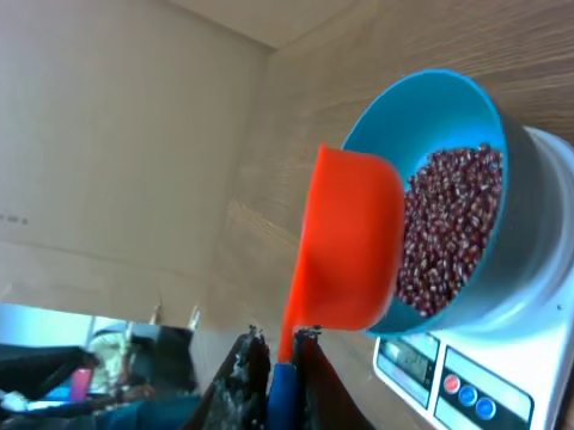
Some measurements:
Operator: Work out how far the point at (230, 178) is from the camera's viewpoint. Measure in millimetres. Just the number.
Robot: 1011
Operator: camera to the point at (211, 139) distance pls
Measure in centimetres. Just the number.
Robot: 96.4
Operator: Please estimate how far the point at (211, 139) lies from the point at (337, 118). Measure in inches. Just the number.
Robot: 19.1
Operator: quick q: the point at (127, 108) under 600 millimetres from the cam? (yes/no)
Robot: no
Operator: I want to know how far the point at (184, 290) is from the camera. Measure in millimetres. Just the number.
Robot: 1037
